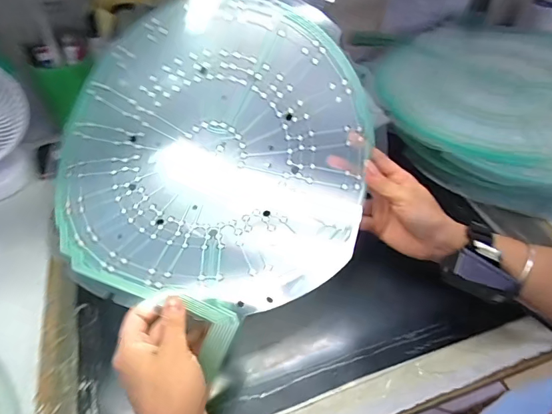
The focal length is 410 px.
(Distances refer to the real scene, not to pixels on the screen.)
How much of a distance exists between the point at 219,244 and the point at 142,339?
0.117 m

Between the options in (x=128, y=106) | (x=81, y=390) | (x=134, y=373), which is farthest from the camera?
(x=128, y=106)

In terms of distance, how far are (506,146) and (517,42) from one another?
0.296 meters

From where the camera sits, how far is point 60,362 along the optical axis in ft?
1.306

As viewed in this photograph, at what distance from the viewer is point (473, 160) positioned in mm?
503

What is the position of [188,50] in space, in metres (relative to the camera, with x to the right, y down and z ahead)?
(-0.098, -0.175, 0.457)

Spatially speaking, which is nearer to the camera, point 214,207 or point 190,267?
point 190,267

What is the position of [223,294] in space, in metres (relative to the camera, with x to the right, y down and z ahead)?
(-0.048, 0.080, 0.374)

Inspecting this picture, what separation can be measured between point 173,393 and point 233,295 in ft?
0.336

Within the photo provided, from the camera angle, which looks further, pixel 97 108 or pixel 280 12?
pixel 97 108

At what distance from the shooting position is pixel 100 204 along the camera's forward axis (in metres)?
0.445

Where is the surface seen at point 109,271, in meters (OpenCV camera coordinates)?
(-0.154, 0.060, 0.383)

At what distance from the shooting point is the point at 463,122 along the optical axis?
54.4 centimetres

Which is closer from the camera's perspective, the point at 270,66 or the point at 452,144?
the point at 270,66

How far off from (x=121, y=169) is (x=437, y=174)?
1.318 ft

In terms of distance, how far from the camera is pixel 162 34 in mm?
465

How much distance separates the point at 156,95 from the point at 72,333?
0.272 m

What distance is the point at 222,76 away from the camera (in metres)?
0.457

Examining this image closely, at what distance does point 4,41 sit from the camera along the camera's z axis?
0.602 meters

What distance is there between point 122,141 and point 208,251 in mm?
176

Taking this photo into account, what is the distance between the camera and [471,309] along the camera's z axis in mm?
427

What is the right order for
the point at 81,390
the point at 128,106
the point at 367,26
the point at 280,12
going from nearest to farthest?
the point at 81,390, the point at 280,12, the point at 128,106, the point at 367,26

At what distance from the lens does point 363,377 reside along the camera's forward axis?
15.17 inches
